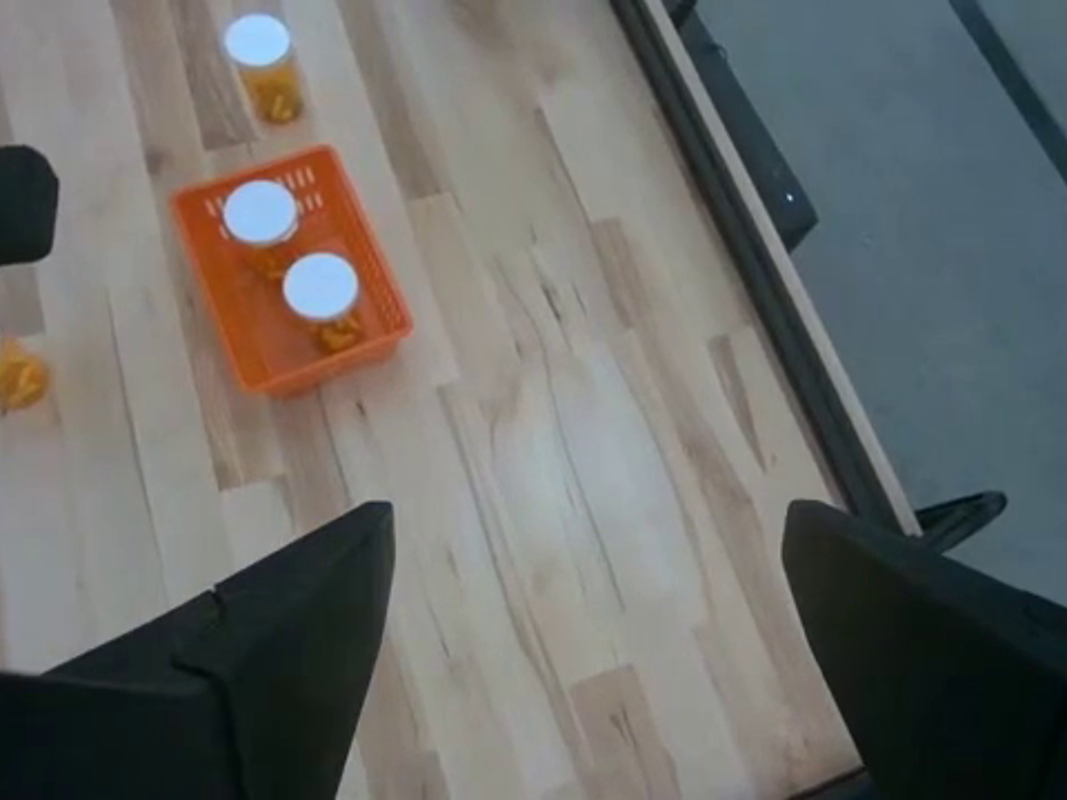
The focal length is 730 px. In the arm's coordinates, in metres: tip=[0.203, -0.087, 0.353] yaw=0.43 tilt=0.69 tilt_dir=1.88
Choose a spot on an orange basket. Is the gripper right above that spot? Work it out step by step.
Orange basket: at (265, 341)
Where the gripper would land: (480, 620)
Gap right in the image ≈ -0.153 m
Gap up in the image ≈ 0.184 m
Image right, in the arm's axes = (cos(yaw), sin(yaw)) = (cos(0.43), sin(0.43)) = (0.909, 0.417)
Image up, in the arm's axes = (-sin(yaw), cos(yaw)) = (-0.417, 0.909)
Move = gap right · image right + gap up · image up = -0.153 · (0.909, 0.417) + 0.184 · (-0.417, 0.909) = (-0.216, 0.103) m
New position = tip + move = (0.203, -0.087) + (-0.216, 0.103) = (-0.013, 0.016) m
Distance to move = √((-0.216)² + 0.103²) = 0.239 m
Lined up (within 0.02 m)? 0.239 ≥ 0.02, so no
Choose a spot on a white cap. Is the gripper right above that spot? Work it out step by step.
White cap: at (321, 281)
Where the gripper would land: (480, 620)
Gap right in the image ≈ -0.106 m
Gap up in the image ≈ 0.197 m
Image right, in the arm's axes = (cos(yaw), sin(yaw)) = (cos(0.43), sin(0.43)) = (0.909, 0.417)
Image up, in the arm's axes = (-sin(yaw), cos(yaw)) = (-0.417, 0.909)
Move = gap right · image right + gap up · image up = -0.106 · (0.909, 0.417) + 0.197 · (-0.417, 0.909) = (-0.179, 0.135) m
New position = tip + move = (0.203, -0.087) + (-0.179, 0.135) = (0.024, 0.048) m
Distance to move = √((-0.179)² + 0.135²) = 0.224 m
Lined up (within 0.02 m)? 0.224 ≥ 0.02, so no
